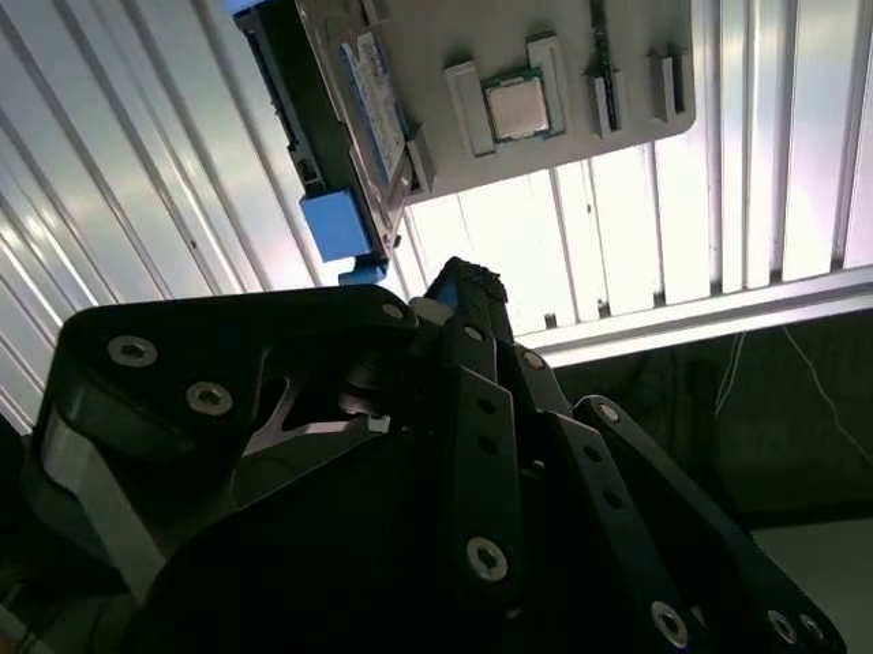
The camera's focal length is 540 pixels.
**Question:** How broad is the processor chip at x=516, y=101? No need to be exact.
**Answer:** approximately 3 centimetres

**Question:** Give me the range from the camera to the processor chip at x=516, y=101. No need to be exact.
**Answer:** approximately 31 centimetres

